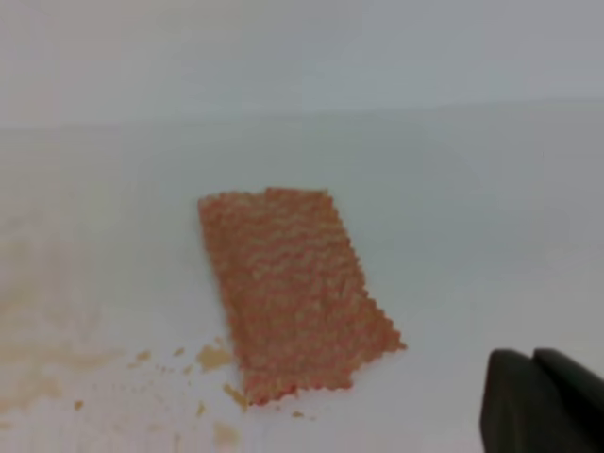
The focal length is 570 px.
Query: Range to point <168, 60>?
Result: Point <168, 60> sits about 535 mm away.
Query: Camera-to-point <531, 121> range?
Result: 560 mm, roughly.
Query: Estimate the real-world distance between point <149, 112> and point <268, 319>.
Result: Roughly 263 mm in a straight line.
Query: Depth reading at point <374, 272>?
Result: Somewhere near 462 mm.
Query: Which sits in front relative to the camera, point <149, 112> or point <224, 381>?
Result: Pretty sure it's point <224, 381>.
Query: delta depth point <459, 135> vs point <268, 319>?
Result: It's 118 mm deeper.
Query: Quick check: how far is point <459, 135> from point <224, 381>?
Result: They're about 321 mm apart.
